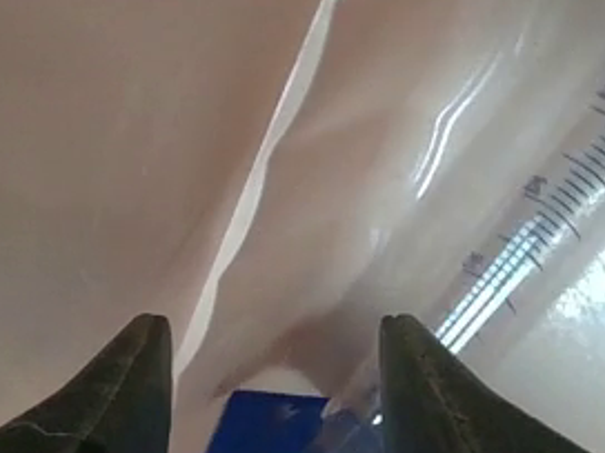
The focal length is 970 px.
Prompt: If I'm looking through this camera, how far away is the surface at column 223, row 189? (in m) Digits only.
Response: 0.173

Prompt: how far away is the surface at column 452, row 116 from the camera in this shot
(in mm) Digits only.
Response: 179

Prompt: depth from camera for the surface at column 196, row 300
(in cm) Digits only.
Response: 18.3

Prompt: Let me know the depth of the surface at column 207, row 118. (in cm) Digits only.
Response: 16.1

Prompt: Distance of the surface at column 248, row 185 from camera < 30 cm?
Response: Yes.

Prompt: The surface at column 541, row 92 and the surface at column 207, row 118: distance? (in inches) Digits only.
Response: 2.3

